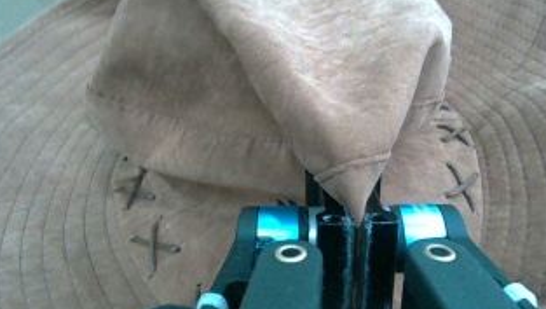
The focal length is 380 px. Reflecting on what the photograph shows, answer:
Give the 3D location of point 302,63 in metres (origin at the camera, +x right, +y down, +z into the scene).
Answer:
(0.009, -0.026, 0.111)

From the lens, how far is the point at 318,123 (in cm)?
9.2

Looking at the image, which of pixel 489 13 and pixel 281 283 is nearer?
pixel 281 283

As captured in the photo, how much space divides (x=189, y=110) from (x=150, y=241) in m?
0.068

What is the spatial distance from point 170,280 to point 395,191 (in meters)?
0.114

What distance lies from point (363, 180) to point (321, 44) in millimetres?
60

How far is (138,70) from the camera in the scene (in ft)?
0.583

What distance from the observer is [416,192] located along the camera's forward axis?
18.1 cm

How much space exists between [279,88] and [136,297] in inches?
5.02

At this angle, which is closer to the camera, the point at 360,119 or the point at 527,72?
the point at 360,119

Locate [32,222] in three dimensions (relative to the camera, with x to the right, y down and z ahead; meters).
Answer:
(-0.127, 0.036, 0.208)

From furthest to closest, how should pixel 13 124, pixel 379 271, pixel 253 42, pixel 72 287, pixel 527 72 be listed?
pixel 13 124 → pixel 527 72 → pixel 72 287 → pixel 253 42 → pixel 379 271

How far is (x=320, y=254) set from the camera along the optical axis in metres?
0.070

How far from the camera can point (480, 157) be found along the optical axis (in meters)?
0.196

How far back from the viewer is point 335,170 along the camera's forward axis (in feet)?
0.294

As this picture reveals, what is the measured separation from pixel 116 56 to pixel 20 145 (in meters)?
0.120

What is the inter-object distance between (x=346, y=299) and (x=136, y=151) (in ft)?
0.449

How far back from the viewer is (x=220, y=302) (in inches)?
2.65

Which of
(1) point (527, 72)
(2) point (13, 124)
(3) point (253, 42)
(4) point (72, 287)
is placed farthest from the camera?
(2) point (13, 124)

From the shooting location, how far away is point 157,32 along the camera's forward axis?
0.169 meters

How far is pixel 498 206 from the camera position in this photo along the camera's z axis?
177mm

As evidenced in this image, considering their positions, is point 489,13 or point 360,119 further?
point 489,13

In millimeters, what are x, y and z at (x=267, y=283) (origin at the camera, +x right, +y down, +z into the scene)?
(-1, 22, 63)
